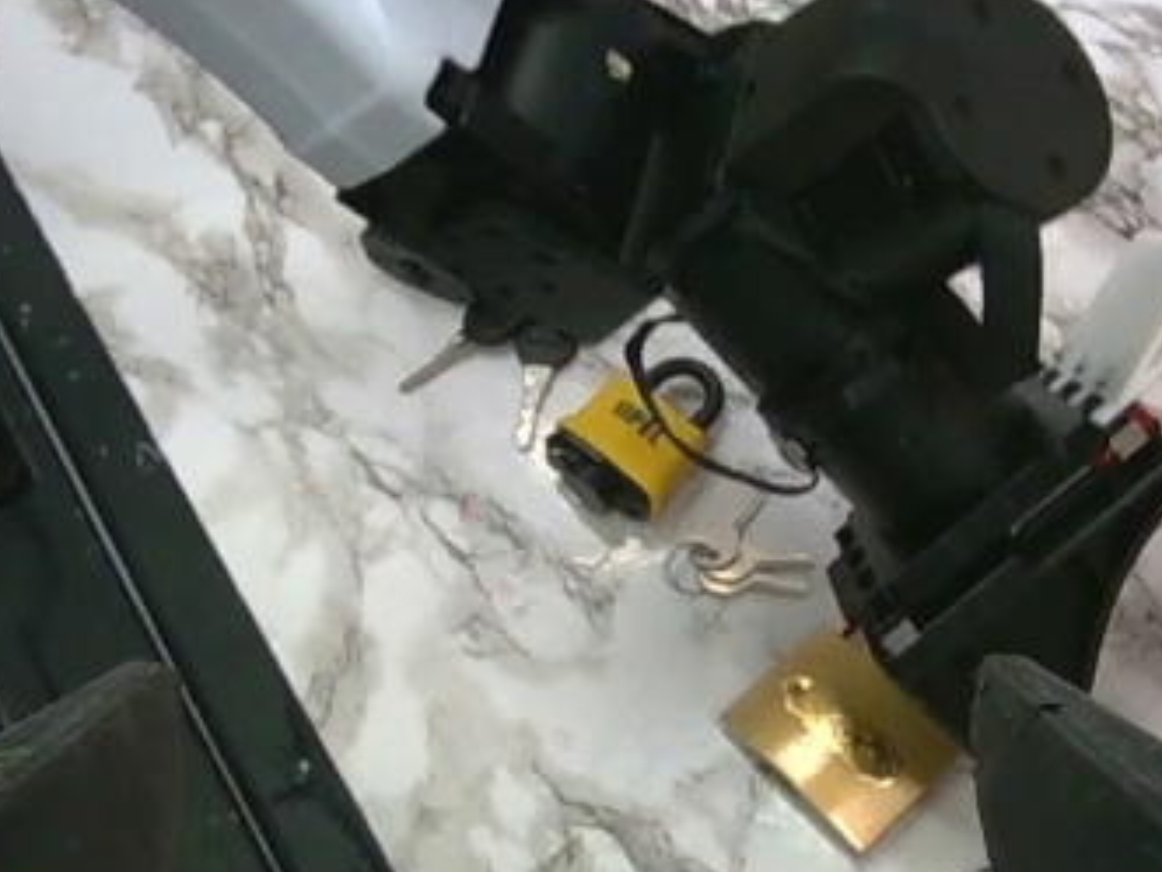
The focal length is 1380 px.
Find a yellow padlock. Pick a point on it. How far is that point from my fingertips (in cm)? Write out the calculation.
Where the fingertips would meet: pixel (572, 683), depth ≈ 14.9 cm
Yellow padlock: pixel (614, 457), depth ≈ 50.3 cm
Ahead = object depth - fingertip depth = 50.3 - 14.9 = 35.4 cm
Right of the fingertips ≈ 0.1 cm
Down from the fingertips ≈ -3.6 cm
Distance = √(ahead² + right² + down²) = √(35.4² + 0.1² + (-3.6)²) = 35.6 cm
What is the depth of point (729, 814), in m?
0.475
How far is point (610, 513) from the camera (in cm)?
52.4
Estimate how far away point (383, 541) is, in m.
0.536
